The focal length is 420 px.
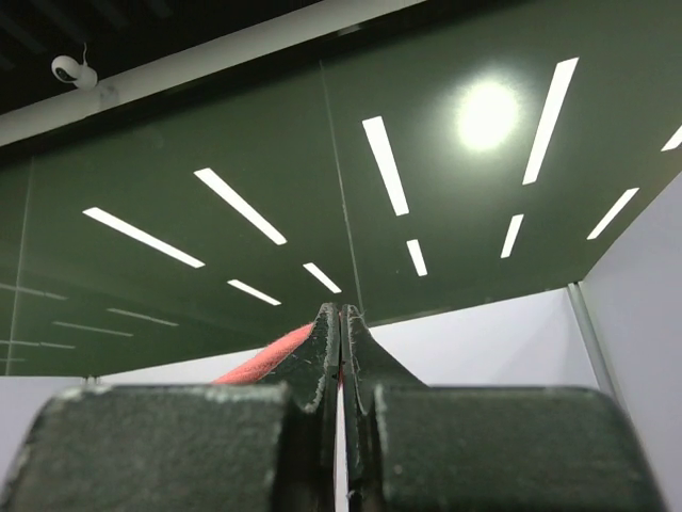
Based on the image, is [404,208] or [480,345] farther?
[404,208]

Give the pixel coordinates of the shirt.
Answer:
[262,362]

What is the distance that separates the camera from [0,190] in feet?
5.084

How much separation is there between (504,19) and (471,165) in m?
0.470

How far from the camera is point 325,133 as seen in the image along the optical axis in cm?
133.3

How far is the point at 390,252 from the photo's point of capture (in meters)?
1.297

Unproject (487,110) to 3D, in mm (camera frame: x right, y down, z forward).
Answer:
(426, -449, 1243)

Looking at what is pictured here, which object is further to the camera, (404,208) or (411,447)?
(404,208)

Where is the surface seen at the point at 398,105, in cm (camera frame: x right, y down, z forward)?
(16.4, -48.2, 129.3)

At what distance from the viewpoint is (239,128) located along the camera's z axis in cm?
138.4

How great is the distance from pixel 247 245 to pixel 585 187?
105.2 cm

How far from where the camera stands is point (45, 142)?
1525 millimetres

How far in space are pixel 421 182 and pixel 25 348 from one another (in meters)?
1.523

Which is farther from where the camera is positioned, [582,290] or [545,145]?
[545,145]

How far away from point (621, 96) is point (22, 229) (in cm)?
203.4

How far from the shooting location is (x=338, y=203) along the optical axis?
132.2 centimetres

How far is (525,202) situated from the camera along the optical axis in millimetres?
1231

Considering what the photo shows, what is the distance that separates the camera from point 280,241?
134.7 cm
